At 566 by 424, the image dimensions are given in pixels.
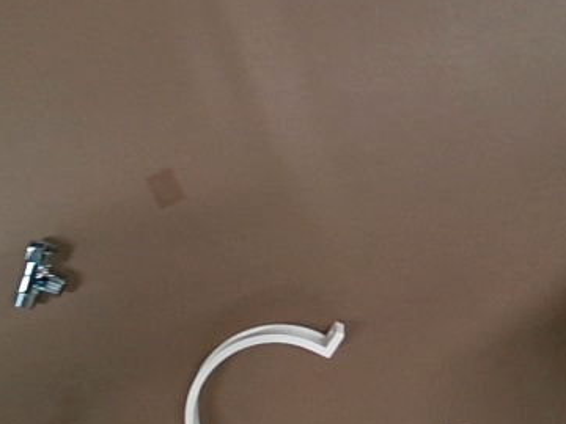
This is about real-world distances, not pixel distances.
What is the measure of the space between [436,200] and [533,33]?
0.16 metres

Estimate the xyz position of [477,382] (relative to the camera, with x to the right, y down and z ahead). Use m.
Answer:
(0.176, 0.155, 0.545)

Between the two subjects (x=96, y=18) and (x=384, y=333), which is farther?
(x=384, y=333)

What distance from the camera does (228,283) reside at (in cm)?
53.2

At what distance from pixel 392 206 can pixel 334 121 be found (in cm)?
8.8

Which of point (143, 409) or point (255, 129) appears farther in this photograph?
point (143, 409)

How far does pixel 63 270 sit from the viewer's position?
0.53 meters

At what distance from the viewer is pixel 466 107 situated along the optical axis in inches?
20.00

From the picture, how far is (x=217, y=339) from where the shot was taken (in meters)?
0.54

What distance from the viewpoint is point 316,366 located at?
543 mm

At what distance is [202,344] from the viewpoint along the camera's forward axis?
1.775ft

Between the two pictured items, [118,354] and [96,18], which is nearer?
[96,18]

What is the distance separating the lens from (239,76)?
0.51m

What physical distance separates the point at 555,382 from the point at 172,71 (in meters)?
0.44

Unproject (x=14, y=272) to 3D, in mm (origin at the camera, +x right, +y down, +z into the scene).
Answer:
(-231, 52, 532)

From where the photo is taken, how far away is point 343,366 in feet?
1.78

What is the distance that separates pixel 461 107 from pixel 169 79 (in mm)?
245

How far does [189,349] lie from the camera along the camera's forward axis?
21.33 inches

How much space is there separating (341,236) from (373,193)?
4.5 cm

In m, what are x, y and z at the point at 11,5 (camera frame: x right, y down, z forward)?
(-0.219, -0.167, 0.499)

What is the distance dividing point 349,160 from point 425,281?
0.13 metres
